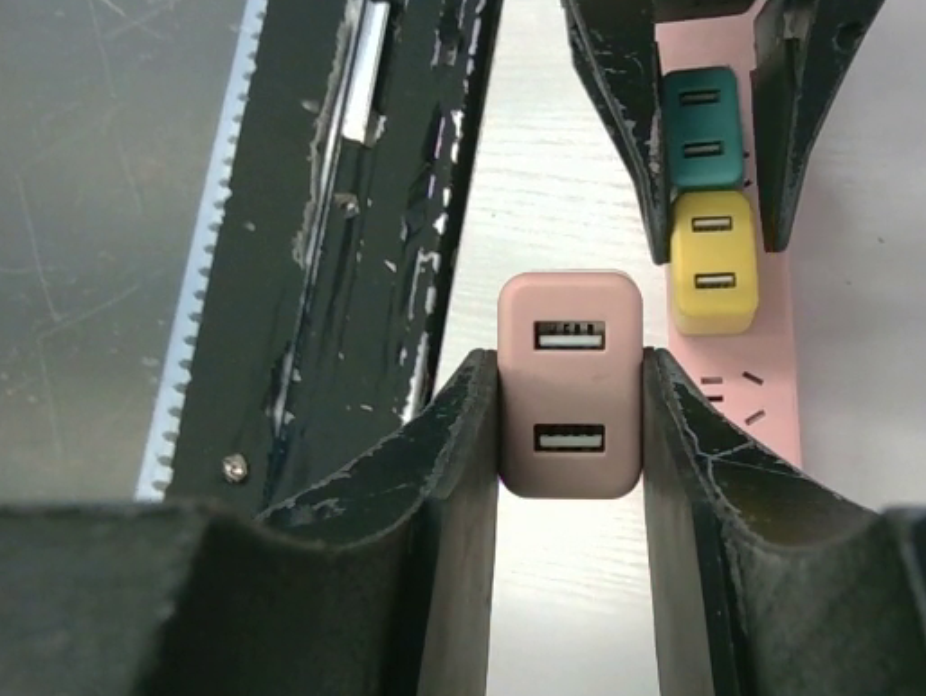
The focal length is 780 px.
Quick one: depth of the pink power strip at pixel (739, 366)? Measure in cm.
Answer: 27.4
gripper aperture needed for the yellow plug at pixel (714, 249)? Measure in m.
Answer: 0.026
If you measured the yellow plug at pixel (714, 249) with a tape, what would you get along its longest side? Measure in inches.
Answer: 1.7
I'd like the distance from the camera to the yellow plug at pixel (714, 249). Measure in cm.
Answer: 24.0
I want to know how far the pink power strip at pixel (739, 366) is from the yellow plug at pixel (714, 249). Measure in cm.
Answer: 5.5
